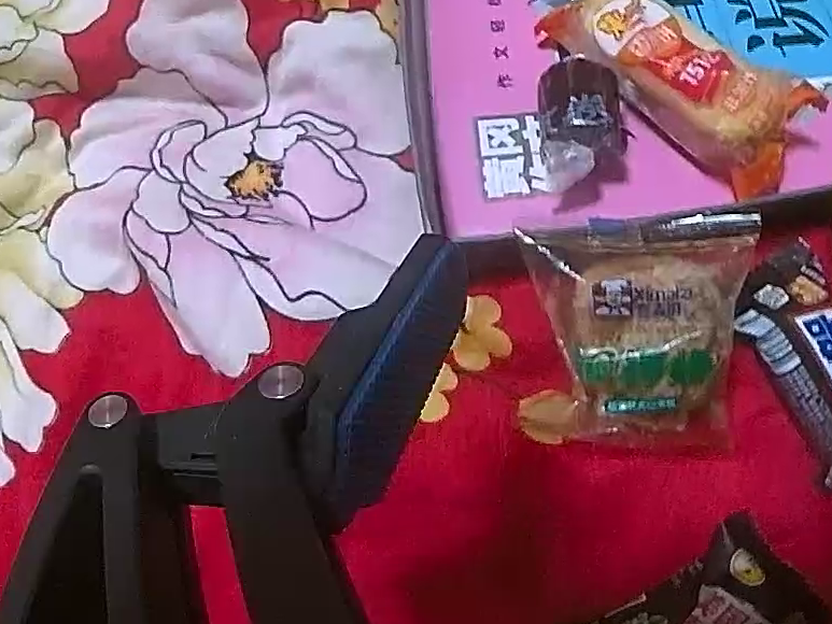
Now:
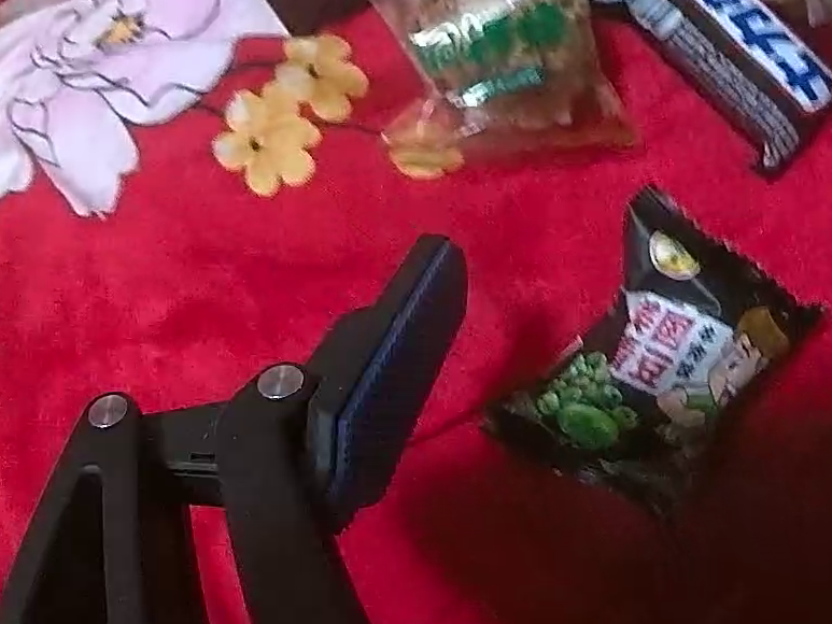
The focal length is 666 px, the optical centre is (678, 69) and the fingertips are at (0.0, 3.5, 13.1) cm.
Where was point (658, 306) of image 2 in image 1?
[724, 599]
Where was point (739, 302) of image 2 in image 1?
[786, 608]
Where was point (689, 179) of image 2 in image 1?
[764, 488]
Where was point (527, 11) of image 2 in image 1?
[682, 353]
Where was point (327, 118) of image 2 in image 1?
[466, 368]
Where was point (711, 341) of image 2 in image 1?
out of view
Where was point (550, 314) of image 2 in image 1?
[625, 571]
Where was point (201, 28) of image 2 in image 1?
[343, 217]
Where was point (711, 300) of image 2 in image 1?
[767, 605]
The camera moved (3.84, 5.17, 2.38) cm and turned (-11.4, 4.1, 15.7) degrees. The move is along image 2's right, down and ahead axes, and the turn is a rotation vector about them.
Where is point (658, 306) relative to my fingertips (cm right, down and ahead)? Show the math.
In image 1: (724, 599)
Lens distortion: too large to triangulate
Depth by eye ≈ 13.2 cm
Right of the camera ≈ -0.4 cm
Down from the camera ≈ 4.9 cm
From the fingertips = (right, down, depth) - fingertips = (-0.4, 4.9, 13.2) - (0.0, 3.5, 13.1) = (-0.4, 1.4, 0.1) cm
Between the fingers? maybe
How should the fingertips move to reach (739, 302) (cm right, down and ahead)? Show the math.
In image 1: (786, 608)
Lens distortion: too large to triangulate
Depth by eye ≈ 13.3 cm
Right of the camera ≈ 1.3 cm
Down from the camera ≈ 4.9 cm
From the fingertips = (right, down, depth) - fingertips = (1.3, 4.9, 13.3) - (0.0, 3.5, 13.1) = (1.3, 1.4, 0.2) cm
Between the fingers? maybe
